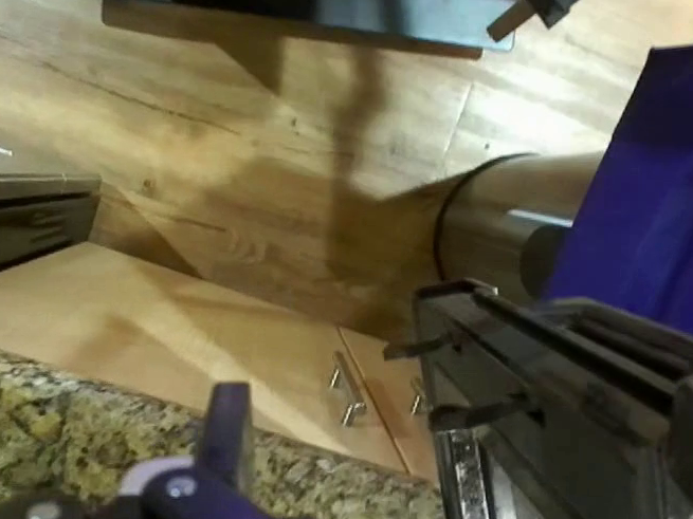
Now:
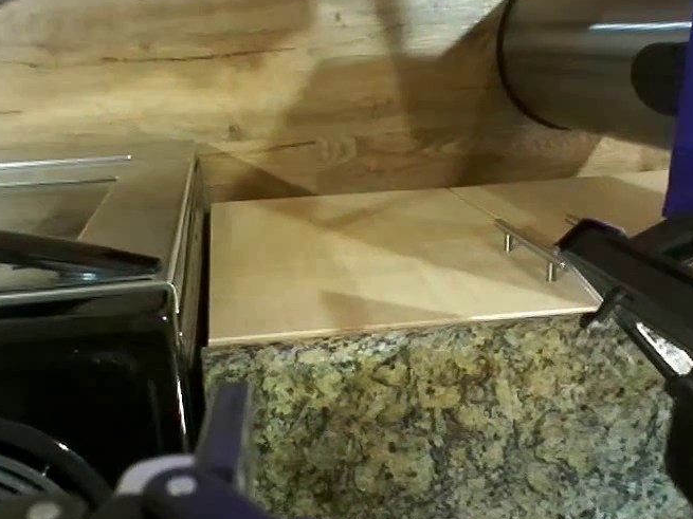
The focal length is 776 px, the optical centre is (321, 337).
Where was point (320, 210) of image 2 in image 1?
[185, 287]
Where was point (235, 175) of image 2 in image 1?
[131, 229]
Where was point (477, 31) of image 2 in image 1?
[425, 191]
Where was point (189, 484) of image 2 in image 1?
on the gripper
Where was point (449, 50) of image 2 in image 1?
[391, 197]
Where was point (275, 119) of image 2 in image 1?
[194, 192]
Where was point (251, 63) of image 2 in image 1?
[191, 130]
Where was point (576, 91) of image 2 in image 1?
[482, 270]
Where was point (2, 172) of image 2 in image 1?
out of view
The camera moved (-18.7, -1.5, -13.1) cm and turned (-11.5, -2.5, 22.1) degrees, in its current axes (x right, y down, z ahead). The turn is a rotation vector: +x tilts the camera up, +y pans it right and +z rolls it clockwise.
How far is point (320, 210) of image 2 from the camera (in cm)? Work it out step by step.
Match in image 1: (185, 287)
Lens distortion: small
With the camera's turn undone = (185, 287) rotated by (11.5, 2.5, -22.1) degrees = (177, 182)
Parallax in x = 177 - 320 = -143 px
Pixels from centre = 177 - 321 = -144 px
Depth = (focal length × move right - pixels from centre × move ahead) / parallax = (776 × (-18.7) - (-144) × (-13.1)) / (-143) = (-14511.2 - 1886.4) / (-143) = -16397.6 / (-143) = 114.7 cm
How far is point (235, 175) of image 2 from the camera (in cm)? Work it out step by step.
Match in image 1: (131, 229)
Lens distortion: small
With the camera's turn undone = (131, 229) rotated by (11.5, 2.5, -22.1) degrees = (102, 147)
Parallax in x = 102 - 235 = -133 px
Pixels from centre = 102 - 321 = -219 px
Depth = (focal length × move right - pixels from centre × move ahead) / parallax = (776 × (-18.7) - (-219) × (-13.1)) / (-133) = (-14511.2 - 2868.9) / (-133) = -17380.1 / (-133) = 130.7 cm
